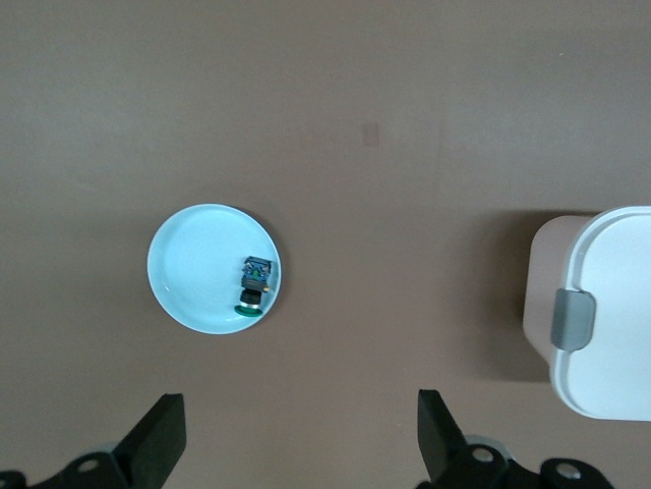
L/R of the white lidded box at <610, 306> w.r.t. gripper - Right
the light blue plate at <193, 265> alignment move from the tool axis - Left by 18.2 centimetres and up by 0.4 centimetres
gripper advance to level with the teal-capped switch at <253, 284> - 36.8 centimetres
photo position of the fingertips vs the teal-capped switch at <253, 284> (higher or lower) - Lower
